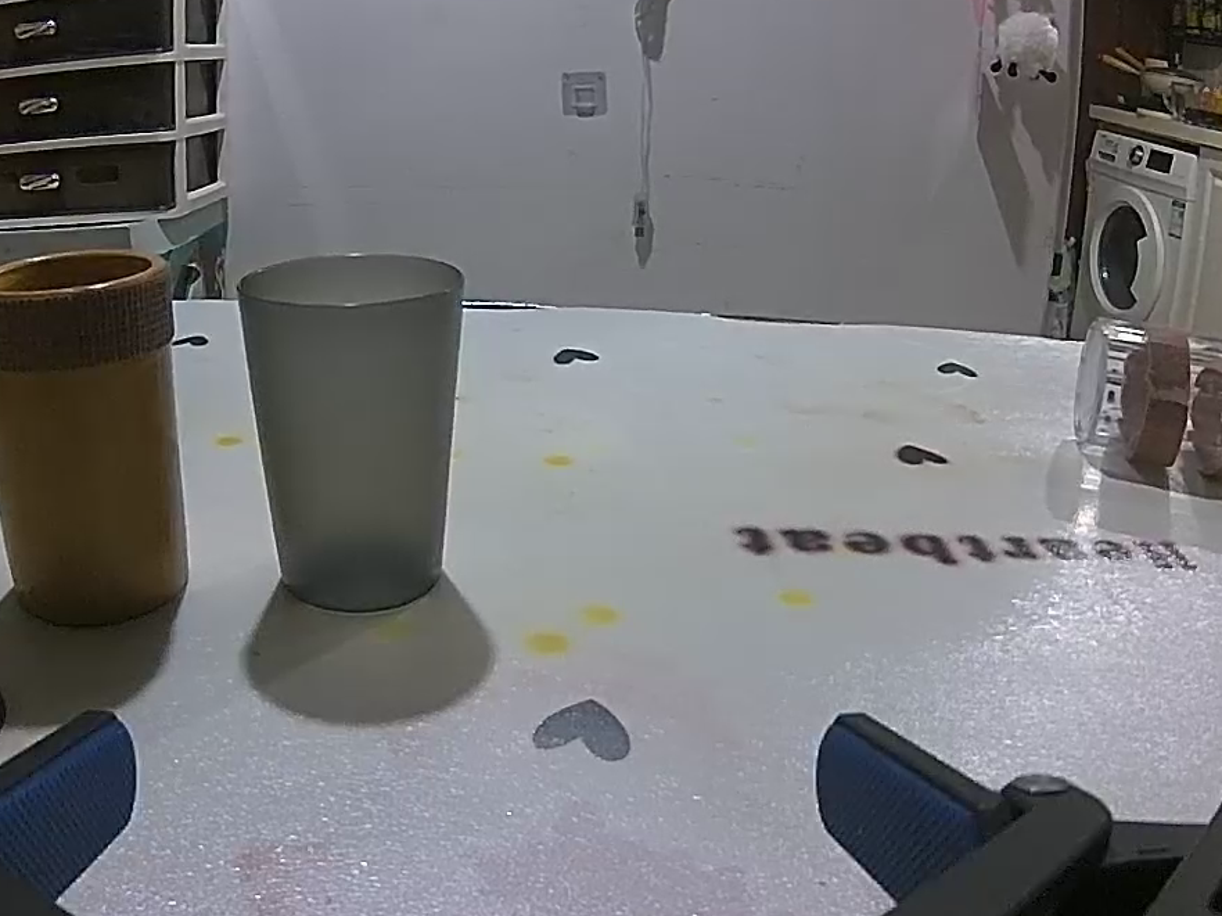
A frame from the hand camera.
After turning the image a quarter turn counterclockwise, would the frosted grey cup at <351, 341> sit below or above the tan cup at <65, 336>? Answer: Above
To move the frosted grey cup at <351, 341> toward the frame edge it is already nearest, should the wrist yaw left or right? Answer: Right
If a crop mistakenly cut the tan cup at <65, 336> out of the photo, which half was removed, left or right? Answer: Left
